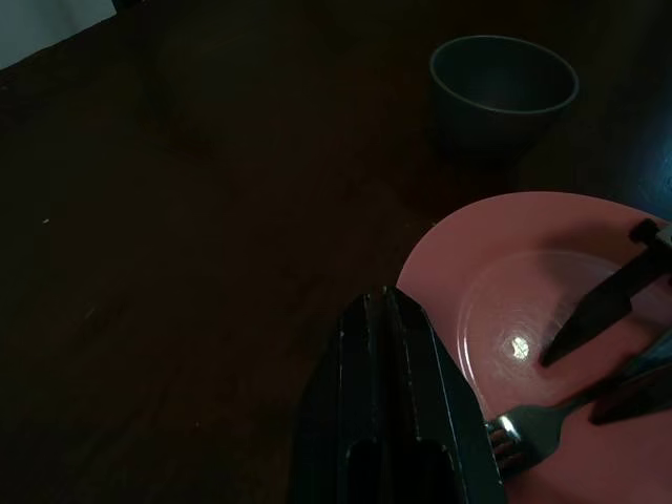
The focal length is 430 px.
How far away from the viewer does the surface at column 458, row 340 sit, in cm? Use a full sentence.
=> The distance from the camera to the surface at column 458, row 340 is 21.8 cm.
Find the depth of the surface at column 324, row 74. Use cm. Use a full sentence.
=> Measured from the camera, the surface at column 324, row 74 is 39.6 cm away.
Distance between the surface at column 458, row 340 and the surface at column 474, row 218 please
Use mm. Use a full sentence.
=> Measured in 3D, the distance from the surface at column 458, row 340 to the surface at column 474, row 218 is 78 mm.
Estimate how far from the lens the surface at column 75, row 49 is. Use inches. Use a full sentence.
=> The distance from the camera to the surface at column 75, row 49 is 16.3 in.
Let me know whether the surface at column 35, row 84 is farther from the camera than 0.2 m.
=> yep
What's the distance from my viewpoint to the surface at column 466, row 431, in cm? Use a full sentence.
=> The camera is separated from the surface at column 466, row 431 by 6.7 cm.
